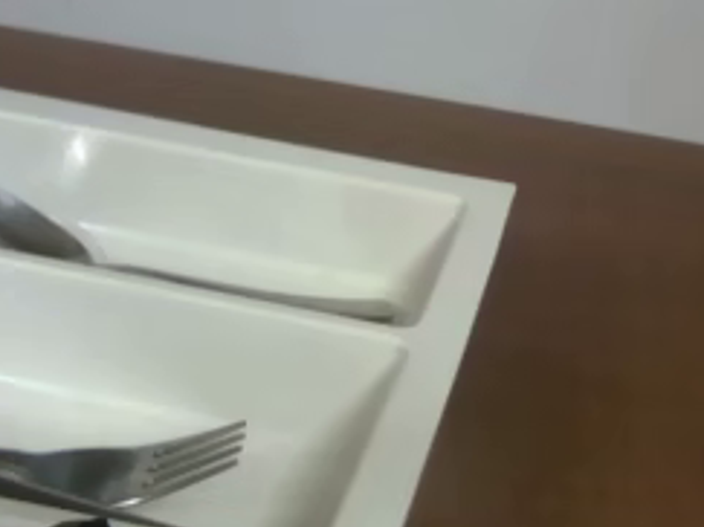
Measured from the camera, the point at (x=609, y=412) is 36.8 cm away.
In this image, the depth of the point at (x=404, y=496) is roughly 26.7 cm.
The straight-line distance between the point at (x=667, y=125) and the point at (x=120, y=412) is 39.2 cm.
In terms of distance to the camera, between the point at (x=595, y=166) and the point at (x=372, y=180) the larger belongs to the point at (x=595, y=166).
For the point at (x=412, y=285) versus the point at (x=667, y=125), the deeper object is the point at (x=667, y=125).
From the viewpoint of this photo, the point at (x=120, y=412) is 35.7 cm away.
